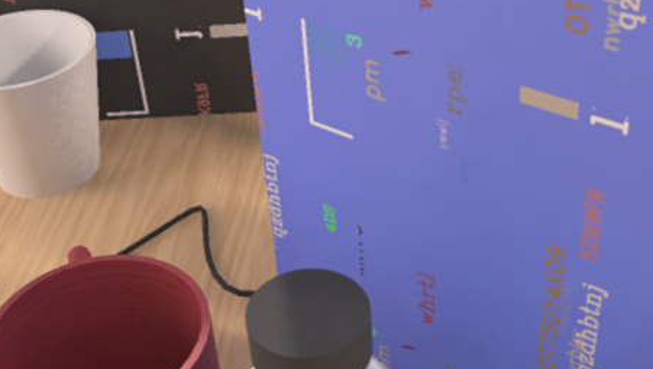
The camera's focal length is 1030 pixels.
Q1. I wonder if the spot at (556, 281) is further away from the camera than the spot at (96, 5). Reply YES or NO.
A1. NO

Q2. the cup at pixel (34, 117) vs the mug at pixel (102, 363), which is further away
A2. the cup

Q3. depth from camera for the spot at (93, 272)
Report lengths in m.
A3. 0.406m

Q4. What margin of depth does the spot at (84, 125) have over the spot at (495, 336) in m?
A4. 0.246m

